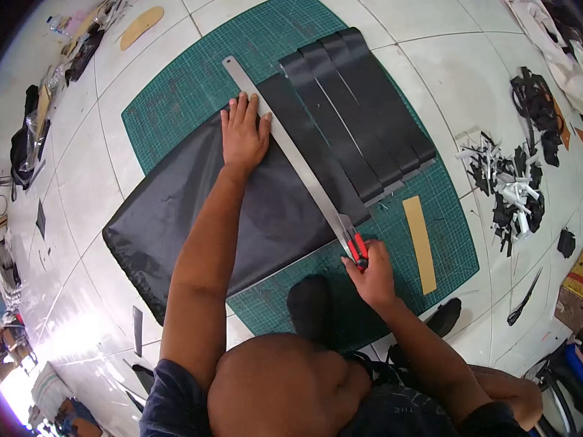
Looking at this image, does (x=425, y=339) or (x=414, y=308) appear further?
(x=414, y=308)

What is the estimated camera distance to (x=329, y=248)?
45.8 cm

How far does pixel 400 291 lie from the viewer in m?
0.46

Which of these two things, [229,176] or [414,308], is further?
[414,308]

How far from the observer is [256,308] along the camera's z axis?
0.50 metres

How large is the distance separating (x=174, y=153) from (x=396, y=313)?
0.56 meters

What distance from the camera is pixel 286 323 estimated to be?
1.612 feet

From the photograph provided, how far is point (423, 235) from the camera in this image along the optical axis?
1.414 ft

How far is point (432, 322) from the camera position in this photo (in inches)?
18.23

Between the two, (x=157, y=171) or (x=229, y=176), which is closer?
(x=229, y=176)

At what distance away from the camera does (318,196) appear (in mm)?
426

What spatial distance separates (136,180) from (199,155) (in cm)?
19.0

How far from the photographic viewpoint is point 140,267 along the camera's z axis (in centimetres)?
48.5

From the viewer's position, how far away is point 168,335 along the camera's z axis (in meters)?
0.20

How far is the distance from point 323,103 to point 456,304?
23.46 inches

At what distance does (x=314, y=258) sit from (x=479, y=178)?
0.45 meters

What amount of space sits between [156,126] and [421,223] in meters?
0.66

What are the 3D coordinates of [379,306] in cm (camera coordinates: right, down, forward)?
(15.9, 16.1, 36.5)

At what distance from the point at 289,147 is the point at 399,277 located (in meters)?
0.37

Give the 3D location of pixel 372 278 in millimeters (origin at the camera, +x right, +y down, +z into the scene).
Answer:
(145, 109, 377)

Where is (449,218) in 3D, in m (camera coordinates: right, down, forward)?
(0.360, -0.003, 0.421)
